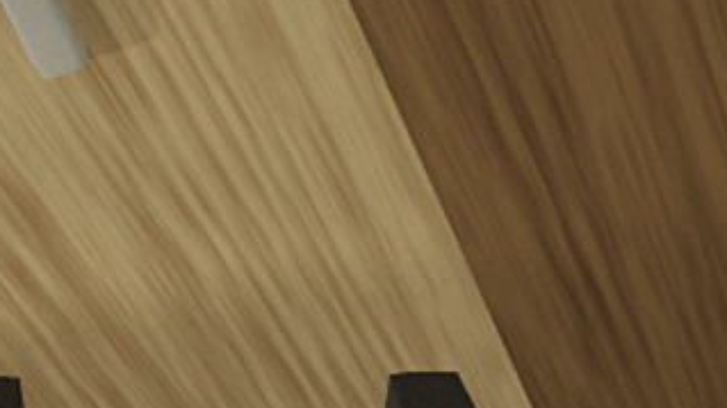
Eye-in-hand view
Operator: distance camera the spot at (463,92)
A: 24.8 centimetres
B: 47.9 centimetres
C: 92.3 centimetres
Robot: A
Operator: Where along the depth axis is the spot at (87,55), counting from the camera?
A: 14.7 centimetres
B: 22.5 centimetres
C: 9.7 centimetres
Robot: B
Operator: Quick one: depth of the spot at (256,222)?
A: 55.4 centimetres
B: 26.1 centimetres
C: 117.5 centimetres
D: 12.3 centimetres
Robot: B
Operator: Compute the depth of the spot at (99,395) in camera coordinates.
A: 28.9 centimetres
B: 14.3 centimetres
Robot: A
Operator: Is the spot at (714,219) or is the spot at (137,62) the farther one from the camera?
A: the spot at (714,219)
B: the spot at (137,62)
Robot: A
Operator: If you measured straight from the spot at (614,281) to the spot at (463,92) with a ruler, what would you get?
A: 15.5 centimetres
B: 27.8 centimetres
C: 8.6 centimetres
Robot: C
Operator: camera to the spot at (614,281) distance pls
A: 28.8 centimetres
B: 121.3 centimetres
C: 14.0 centimetres
D: 59.1 centimetres
Robot: A
